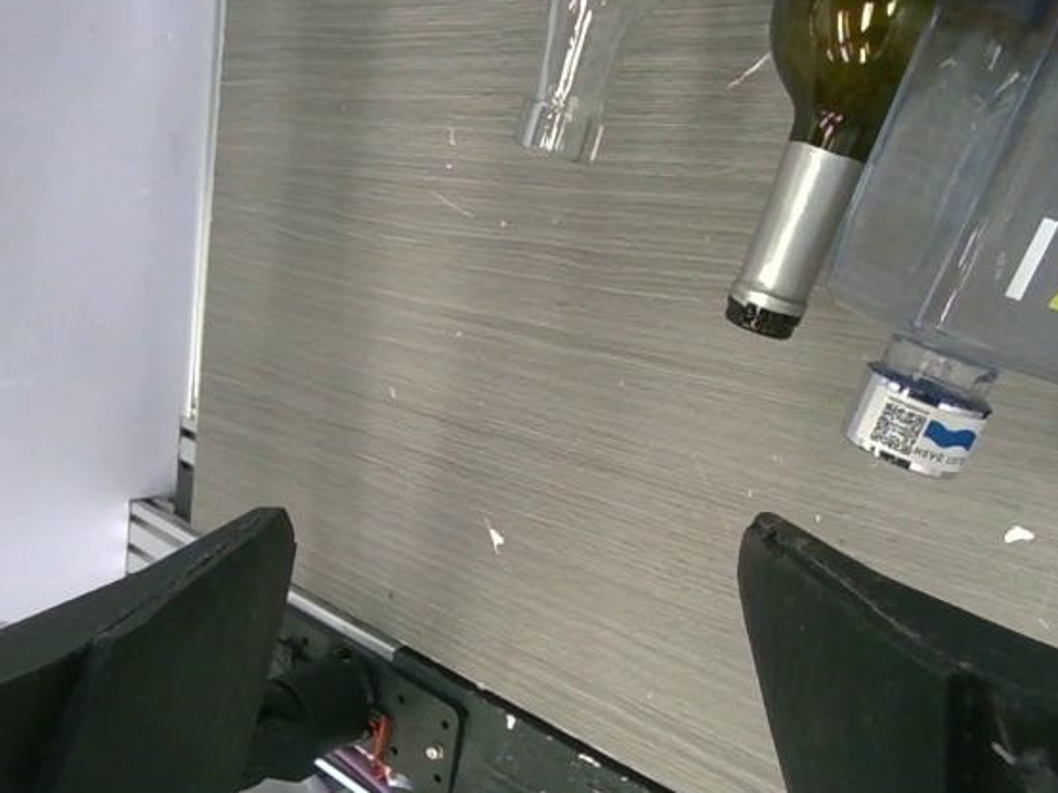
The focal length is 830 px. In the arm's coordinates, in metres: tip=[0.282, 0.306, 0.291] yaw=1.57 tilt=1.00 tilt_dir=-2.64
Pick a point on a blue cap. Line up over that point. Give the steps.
Blue cap: at (921, 427)
Going straight down, the gripper lands at: (883, 446)
Gap right in the picture ≈ 0.046 m
Gap up in the picture ≈ 0.015 m
Picture right, in the arm's axes = (cos(yaw), sin(yaw)) = (cos(1.57), sin(1.57)) = (0.001, 1.000)
Picture up, in the arm's axes = (-sin(yaw), cos(yaw)) = (-1.000, 0.001)
Move = gap right × picture right + gap up × picture up = 0.046 × (0.001, 1.000) + 0.015 × (-1.000, 0.001) = (-0.015, 0.046) m
Target = tip + move = (0.282, 0.306) + (-0.015, 0.046) = (0.267, 0.352) m
Distance to move = √((-0.015)² + 0.046²) = 0.048 m
Lined up before the move (within 0.02 m)? 0.048 ≥ 0.02, so no
